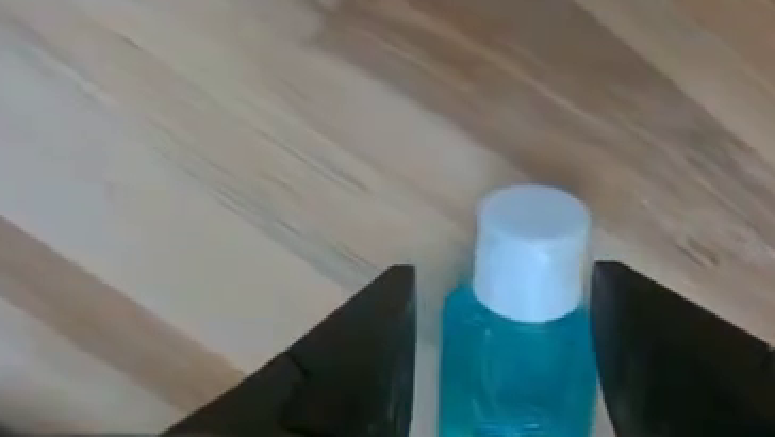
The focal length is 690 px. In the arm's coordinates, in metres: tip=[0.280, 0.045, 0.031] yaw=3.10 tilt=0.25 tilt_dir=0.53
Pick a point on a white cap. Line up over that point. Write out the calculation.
White cap: pixel (531, 254)
Where the gripper would land: (537, 160)
Gap right in the image ≈ 0.001 m
Gap up in the image ≈ -0.011 m
Image right, in the arm's axes = (cos(yaw), sin(yaw)) = (cos(3.10), sin(3.10)) = (-0.999, 0.042)
Image up, in the arm's axes = (-sin(yaw), cos(yaw)) = (-0.042, -0.999)
Move = gap right * image right + gap up * image up = 0.001 * (-0.999, 0.042) + (-0.011) * (-0.042, -0.999) = (-0.001, 0.011) m
Target = tip + move = (0.280, 0.045) + (-0.001, 0.011) = (0.279, 0.056) m
Distance to move = sqrt((-0.001)^2 + 0.011^2) = 0.011 m
Lined up to begin with (within 0.02 m)? 0.011 < 0.02, so yes
